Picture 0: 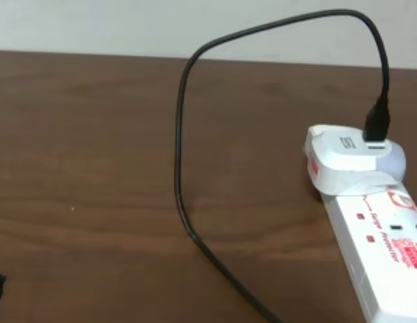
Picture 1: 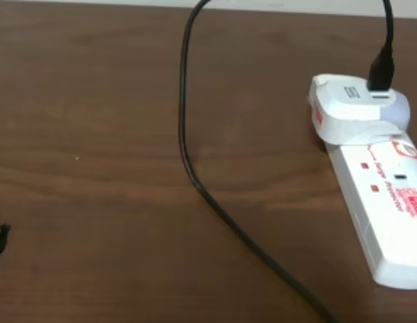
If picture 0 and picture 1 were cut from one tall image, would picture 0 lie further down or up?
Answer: up
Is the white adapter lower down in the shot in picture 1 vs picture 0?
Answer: no
